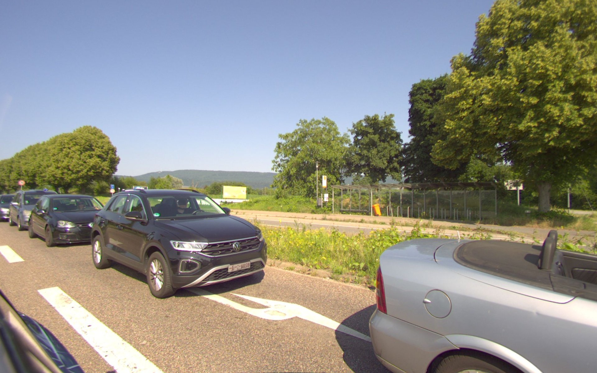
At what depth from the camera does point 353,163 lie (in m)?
32.8

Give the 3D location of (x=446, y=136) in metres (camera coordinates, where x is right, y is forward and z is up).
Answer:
(11.78, 23.93, 3.67)

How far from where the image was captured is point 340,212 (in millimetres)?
28826

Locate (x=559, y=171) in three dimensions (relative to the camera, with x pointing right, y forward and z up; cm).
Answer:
(1572, 1837, 80)

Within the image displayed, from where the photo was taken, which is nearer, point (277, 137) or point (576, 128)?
point (576, 128)

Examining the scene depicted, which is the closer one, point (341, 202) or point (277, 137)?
point (341, 202)

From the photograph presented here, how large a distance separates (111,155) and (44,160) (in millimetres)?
22616

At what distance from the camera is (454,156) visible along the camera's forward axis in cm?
2087

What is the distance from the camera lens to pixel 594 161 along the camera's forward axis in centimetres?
1781

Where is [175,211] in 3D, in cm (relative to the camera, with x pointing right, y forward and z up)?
(-236, 617, -50)

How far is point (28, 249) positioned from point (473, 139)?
69.8ft

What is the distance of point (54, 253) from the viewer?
7814 millimetres

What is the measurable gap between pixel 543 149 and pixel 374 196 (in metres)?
16.6

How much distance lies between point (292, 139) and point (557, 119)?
2731 centimetres

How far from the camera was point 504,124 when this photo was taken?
17132 mm

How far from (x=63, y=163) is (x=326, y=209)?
63164 millimetres

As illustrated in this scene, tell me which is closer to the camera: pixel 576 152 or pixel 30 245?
pixel 30 245

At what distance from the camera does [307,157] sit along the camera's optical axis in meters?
36.1

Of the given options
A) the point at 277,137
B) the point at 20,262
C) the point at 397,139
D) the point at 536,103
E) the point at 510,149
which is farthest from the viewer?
the point at 277,137

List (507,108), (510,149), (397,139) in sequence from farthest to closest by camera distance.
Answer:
(397,139)
(510,149)
(507,108)

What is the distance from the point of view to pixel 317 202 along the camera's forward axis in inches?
1117

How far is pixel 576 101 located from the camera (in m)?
14.9

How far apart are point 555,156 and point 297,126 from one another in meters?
24.3
